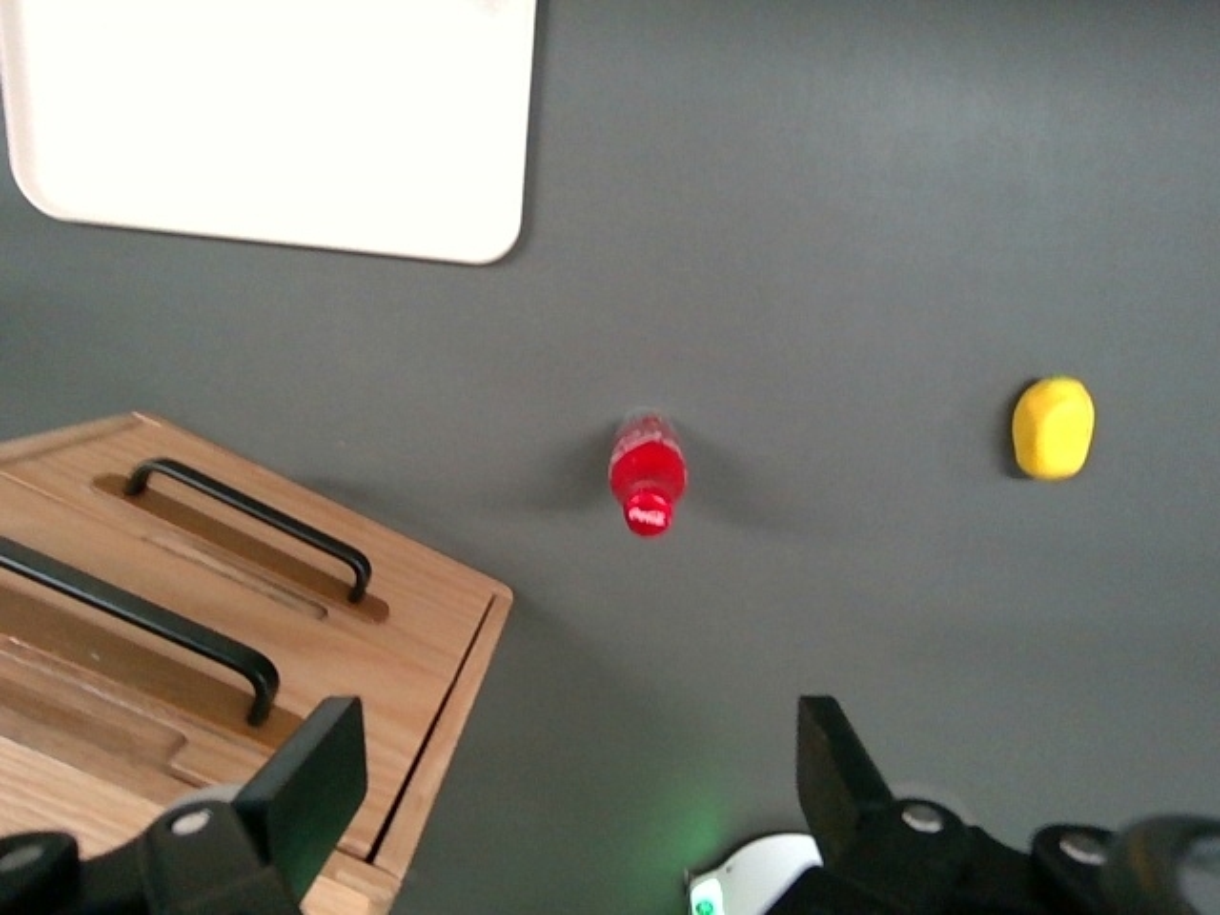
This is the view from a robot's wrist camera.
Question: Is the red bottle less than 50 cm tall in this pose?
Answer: yes

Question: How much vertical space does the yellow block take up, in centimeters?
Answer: 4.3 cm

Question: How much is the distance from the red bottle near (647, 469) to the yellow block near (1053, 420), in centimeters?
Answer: 32.7 cm

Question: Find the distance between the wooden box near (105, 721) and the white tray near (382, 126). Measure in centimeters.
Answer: 42.3 cm

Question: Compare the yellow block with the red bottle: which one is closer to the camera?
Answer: the red bottle

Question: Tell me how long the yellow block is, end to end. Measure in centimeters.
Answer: 7.8 cm

